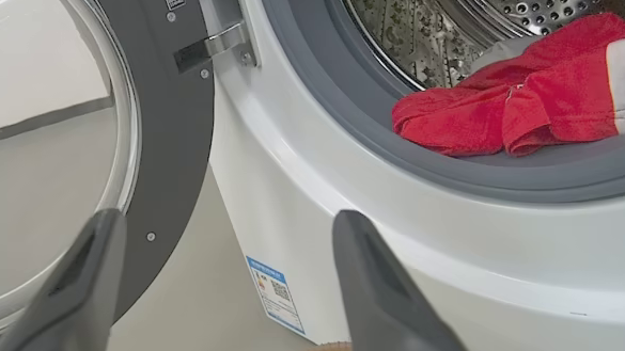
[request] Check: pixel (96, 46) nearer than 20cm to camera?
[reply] No.
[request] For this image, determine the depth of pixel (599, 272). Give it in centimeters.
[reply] About 34.8cm.
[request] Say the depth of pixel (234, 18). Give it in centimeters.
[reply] About 40.6cm.
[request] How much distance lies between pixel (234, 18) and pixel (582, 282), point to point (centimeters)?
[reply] About 30.0cm.
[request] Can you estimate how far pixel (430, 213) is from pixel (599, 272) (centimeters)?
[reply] About 10.7cm.
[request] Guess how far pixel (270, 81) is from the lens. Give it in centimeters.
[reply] About 42.8cm.
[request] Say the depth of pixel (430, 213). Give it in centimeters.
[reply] About 40.7cm.
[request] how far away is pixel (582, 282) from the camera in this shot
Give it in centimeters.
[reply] About 35.9cm.
